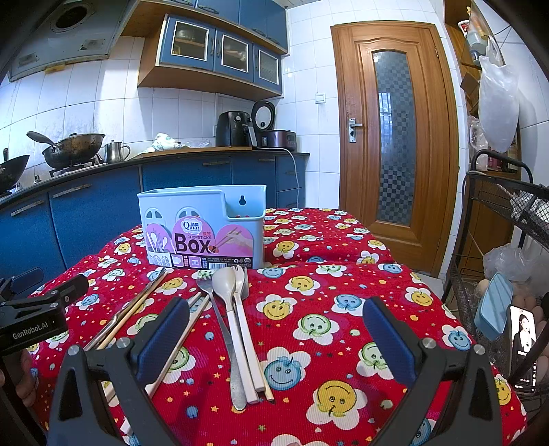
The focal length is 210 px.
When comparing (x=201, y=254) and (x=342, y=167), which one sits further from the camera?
(x=342, y=167)

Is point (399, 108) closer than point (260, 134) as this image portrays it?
Yes

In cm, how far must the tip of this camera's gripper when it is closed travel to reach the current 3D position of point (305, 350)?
5.6

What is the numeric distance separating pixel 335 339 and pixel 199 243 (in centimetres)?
20.3

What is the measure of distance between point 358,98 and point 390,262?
1.347 m

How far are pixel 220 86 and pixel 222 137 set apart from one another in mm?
414

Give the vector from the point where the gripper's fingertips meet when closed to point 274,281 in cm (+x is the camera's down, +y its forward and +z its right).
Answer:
(1.4, 11.6, -0.2)

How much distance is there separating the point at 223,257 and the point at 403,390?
253mm

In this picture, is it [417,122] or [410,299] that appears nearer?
[410,299]

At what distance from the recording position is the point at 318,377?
0.119 meters

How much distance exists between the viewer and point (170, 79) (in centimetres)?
87.2

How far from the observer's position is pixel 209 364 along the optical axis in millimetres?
133

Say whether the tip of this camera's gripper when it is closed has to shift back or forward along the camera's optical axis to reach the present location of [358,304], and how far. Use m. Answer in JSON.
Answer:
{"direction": "forward", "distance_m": 0.064}

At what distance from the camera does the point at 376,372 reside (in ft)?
0.380

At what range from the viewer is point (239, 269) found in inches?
9.20

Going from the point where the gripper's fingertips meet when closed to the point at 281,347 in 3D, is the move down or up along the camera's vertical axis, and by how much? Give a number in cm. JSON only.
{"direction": "down", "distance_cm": 4.9}

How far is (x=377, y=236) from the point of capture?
54.17 inches

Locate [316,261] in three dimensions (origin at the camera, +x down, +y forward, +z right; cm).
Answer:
(3.6, 32.9, 6.5)

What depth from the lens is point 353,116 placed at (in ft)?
3.942

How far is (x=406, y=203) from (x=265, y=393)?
1457 mm

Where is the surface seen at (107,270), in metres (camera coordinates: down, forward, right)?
(0.052, 0.264, -0.276)

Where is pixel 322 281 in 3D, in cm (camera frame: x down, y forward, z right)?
(5.1, 24.1, 5.6)

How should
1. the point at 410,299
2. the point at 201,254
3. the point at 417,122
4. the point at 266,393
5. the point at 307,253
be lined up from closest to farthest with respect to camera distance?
the point at 266,393
the point at 410,299
the point at 201,254
the point at 307,253
the point at 417,122

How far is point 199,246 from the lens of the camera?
270 millimetres

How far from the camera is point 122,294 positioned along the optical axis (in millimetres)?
210

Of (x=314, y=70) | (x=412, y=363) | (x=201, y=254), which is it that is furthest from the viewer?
(x=314, y=70)

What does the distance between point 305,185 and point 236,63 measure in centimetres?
108.2
